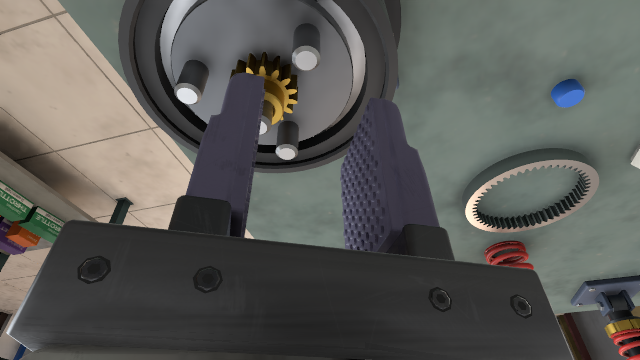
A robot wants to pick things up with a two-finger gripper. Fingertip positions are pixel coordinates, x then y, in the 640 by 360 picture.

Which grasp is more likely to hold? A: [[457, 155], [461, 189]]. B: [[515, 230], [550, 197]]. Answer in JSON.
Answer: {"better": "B", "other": "finger_hits_object"}

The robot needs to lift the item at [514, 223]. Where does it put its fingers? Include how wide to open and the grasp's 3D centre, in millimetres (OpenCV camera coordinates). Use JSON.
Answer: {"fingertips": [[565, 177], [606, 163]], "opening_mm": 34, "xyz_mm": [249, -8, 336]}

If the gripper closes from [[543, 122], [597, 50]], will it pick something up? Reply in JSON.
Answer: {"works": true}

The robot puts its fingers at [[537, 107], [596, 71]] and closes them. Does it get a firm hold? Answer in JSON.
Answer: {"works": true}

